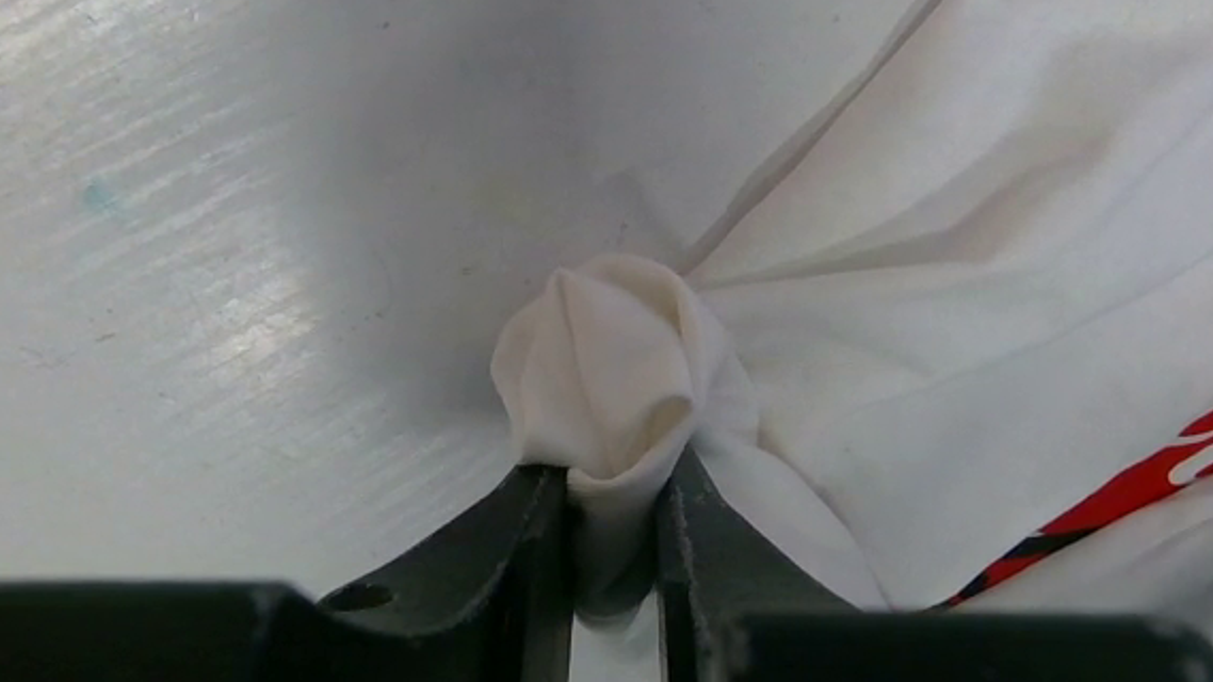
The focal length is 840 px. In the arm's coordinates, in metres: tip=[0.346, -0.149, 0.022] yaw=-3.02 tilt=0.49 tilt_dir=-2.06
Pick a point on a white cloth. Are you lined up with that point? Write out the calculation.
White cloth: at (1054, 239)
Where the gripper would land: (622, 445)
Offset right in the image ≈ 0.089 m
Offset up in the image ≈ 0.027 m
Image right, in the arm's axes = (cos(yaw), sin(yaw)) = (cos(-3.02), sin(-3.02)) = (-0.993, -0.121)
Image up, in the arm's axes = (-sin(yaw), cos(yaw)) = (0.121, -0.993)
Move = offset right · image right + offset up · image up = 0.089 · (-0.993, -0.121) + 0.027 · (0.121, -0.993) = (-0.085, -0.038) m
Target = tip + move = (0.346, -0.149) + (-0.085, -0.038) = (0.261, -0.187) m
Distance to move = √((-0.085)² + (-0.038)²) = 0.093 m
Lined up (within 0.02 m)? 0.093 ≥ 0.02, so no
